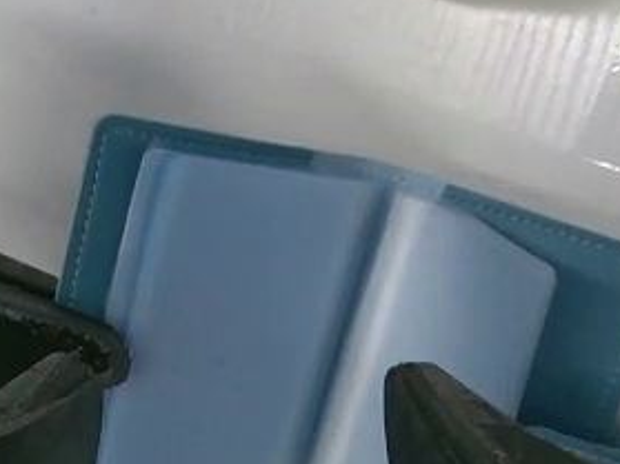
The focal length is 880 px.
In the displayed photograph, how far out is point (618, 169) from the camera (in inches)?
8.67

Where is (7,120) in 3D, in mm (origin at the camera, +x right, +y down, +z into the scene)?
(-108, -39, 306)

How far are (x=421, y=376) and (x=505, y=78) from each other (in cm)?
12.4

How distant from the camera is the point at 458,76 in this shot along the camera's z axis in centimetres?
23.6

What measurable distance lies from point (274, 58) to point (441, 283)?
0.087 m

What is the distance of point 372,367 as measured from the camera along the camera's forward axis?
228 millimetres

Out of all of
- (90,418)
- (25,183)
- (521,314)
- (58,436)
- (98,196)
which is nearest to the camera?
(58,436)

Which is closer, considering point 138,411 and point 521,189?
point 138,411

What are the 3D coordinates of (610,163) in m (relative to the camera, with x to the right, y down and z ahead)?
(0.075, -0.017, 0.221)

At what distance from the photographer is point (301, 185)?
209mm

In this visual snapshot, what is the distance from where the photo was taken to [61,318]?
0.625 ft

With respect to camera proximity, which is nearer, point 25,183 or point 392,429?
point 392,429

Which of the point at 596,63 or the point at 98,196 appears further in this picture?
the point at 596,63

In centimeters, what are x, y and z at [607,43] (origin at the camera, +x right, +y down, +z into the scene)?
(7.4, -4.6, 22.0)

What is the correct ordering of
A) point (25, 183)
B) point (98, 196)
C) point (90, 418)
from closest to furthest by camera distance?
1. point (90, 418)
2. point (98, 196)
3. point (25, 183)

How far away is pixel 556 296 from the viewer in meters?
0.222

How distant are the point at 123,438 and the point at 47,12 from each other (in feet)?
0.534

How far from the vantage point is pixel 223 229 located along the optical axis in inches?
7.92

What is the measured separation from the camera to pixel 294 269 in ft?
0.706

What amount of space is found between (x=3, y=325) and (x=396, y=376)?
0.094 m

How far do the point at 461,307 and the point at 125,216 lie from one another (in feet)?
0.283

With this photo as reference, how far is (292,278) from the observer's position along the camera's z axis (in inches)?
8.48

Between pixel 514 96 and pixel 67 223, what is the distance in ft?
0.508
